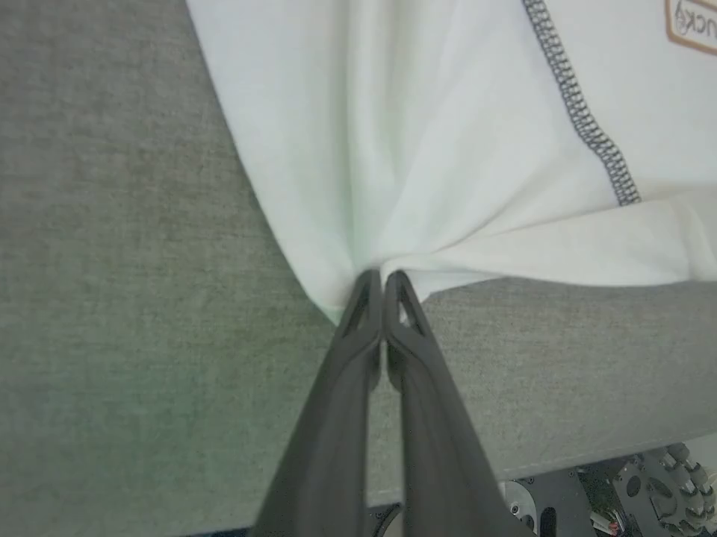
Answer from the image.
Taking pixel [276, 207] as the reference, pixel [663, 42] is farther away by 3.4 cm.
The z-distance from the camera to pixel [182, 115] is 8.8 cm.
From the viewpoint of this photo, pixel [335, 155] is 10.5 cm away.
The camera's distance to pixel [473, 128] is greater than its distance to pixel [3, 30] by 4.5 cm.
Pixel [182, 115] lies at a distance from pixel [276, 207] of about 3.2 cm.
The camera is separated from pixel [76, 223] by 8.5 cm.
